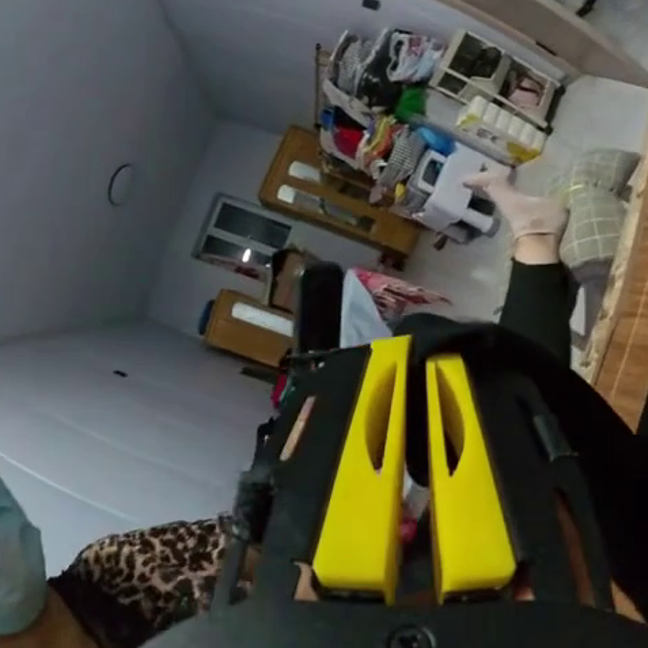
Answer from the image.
[request] What's the distance between point 144,246 and point 497,146, in metres?
[reply] 4.48
[request] Between point 273,332 and point 466,110, how far is it, in metres?
[reply] 3.37
[request] What's the distance between point 626,341 and point 237,328, in metres?
[reply] 4.71
[request] How far away from the viewer does point 466,110 sit, in metres?
[reply] 2.14
[request] If I'm looking through this camera, how far away is point 83,299, in metres?
[reply] 3.95
